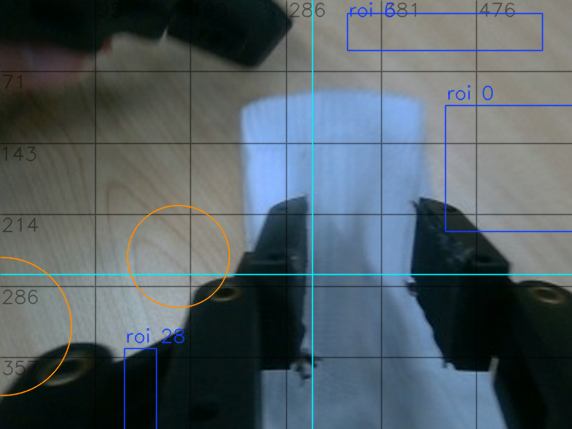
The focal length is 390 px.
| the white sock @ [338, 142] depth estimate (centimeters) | 13.8 |
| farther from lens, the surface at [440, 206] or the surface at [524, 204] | surface at [524, 204] |
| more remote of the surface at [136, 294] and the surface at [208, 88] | surface at [208, 88] |
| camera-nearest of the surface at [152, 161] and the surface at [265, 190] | surface at [265, 190] |
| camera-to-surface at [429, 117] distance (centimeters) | 15.8 |
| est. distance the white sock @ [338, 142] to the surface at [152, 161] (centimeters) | 7.8 |
